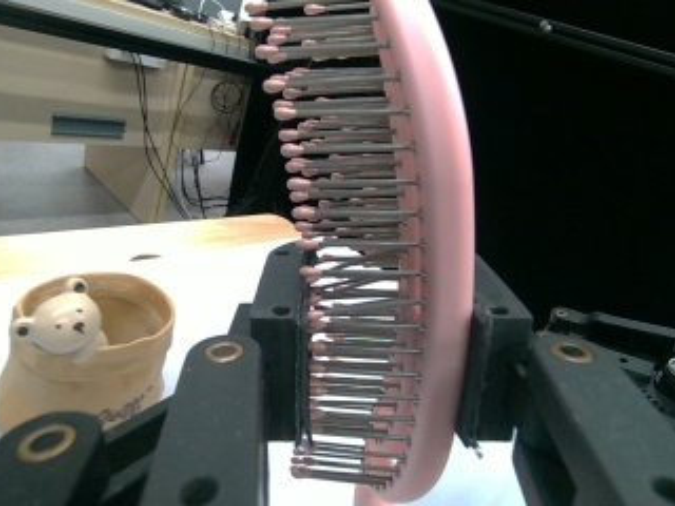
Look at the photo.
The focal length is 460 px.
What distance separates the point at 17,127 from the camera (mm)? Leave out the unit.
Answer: 1211
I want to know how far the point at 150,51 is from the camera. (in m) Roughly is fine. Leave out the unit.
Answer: 1.02
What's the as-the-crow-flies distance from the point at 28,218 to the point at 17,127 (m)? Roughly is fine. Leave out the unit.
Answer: 0.36
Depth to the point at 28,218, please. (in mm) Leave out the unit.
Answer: 1452
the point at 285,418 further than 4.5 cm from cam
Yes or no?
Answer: Yes
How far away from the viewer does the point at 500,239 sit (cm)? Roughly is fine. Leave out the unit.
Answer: 116
